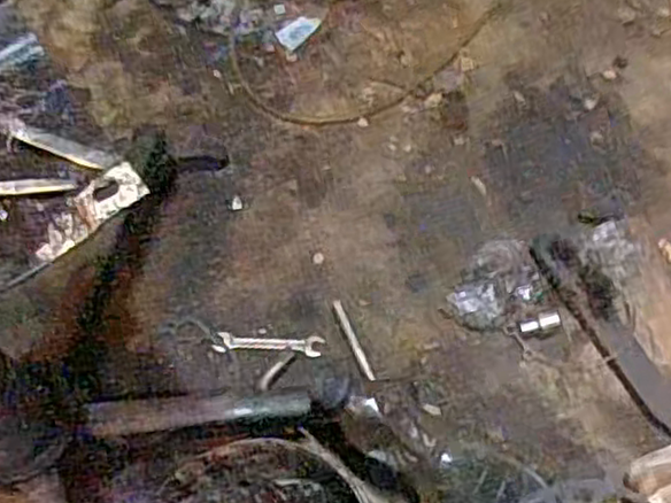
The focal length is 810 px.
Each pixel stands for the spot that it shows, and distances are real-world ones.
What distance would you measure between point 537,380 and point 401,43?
1.442 feet

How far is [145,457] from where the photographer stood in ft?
2.139

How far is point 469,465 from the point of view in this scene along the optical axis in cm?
63.9

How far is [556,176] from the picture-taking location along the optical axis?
87.2 cm

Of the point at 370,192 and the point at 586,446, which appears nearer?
the point at 586,446

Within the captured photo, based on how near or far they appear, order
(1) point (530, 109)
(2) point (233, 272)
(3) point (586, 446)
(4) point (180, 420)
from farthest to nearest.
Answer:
1. (1) point (530, 109)
2. (2) point (233, 272)
3. (3) point (586, 446)
4. (4) point (180, 420)

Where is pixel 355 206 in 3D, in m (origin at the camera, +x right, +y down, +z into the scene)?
(0.021, -0.048, 0.857)

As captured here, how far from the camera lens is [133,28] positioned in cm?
97.8

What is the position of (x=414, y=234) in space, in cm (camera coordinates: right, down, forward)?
(8.1, -1.7, 83.7)

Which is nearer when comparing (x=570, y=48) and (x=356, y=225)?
(x=356, y=225)

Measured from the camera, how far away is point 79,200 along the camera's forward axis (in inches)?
13.21

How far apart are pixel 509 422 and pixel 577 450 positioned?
65 millimetres

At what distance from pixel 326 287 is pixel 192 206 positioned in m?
0.172

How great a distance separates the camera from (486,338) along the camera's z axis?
0.782 m

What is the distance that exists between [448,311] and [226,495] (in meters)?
0.280

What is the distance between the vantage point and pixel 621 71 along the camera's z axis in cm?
93.7

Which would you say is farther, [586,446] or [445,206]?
[445,206]

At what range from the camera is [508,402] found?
75.6 cm

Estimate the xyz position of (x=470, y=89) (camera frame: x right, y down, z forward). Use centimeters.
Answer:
(15.6, -18.7, 93.8)

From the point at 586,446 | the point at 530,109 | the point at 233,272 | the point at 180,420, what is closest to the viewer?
the point at 180,420

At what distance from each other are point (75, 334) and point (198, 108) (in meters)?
0.305

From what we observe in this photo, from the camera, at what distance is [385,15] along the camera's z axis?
98.9 centimetres

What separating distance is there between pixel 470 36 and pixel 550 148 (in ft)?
0.613
